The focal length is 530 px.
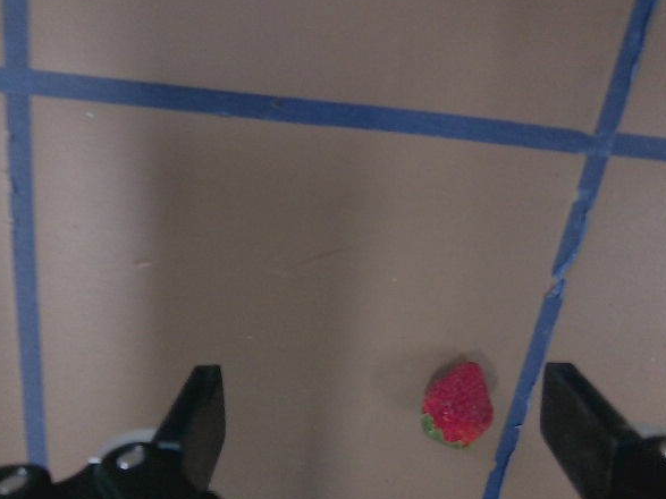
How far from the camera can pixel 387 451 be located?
275 millimetres

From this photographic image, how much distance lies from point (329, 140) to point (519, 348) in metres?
0.137

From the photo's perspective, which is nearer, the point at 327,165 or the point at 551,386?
the point at 551,386

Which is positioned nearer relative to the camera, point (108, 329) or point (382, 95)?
point (382, 95)

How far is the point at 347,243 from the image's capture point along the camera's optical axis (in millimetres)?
232

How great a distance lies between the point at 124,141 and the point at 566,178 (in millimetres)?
185

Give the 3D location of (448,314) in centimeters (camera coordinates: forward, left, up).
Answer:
(24.8, -5.4, -3.1)

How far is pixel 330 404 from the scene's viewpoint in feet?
0.860

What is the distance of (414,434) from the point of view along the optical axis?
0.894 feet

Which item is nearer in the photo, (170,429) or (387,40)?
(170,429)

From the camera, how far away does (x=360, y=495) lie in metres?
0.284

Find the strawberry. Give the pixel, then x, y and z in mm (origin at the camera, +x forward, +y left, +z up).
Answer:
[458, 404], at (238, -57, -70)

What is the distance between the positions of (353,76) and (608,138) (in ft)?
0.366

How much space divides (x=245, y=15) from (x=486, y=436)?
230 mm

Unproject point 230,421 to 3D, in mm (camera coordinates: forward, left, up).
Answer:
(262, 50, -85)

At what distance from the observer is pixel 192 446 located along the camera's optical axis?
117mm

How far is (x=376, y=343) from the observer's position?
25.1 centimetres

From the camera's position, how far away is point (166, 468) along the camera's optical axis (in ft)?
0.322
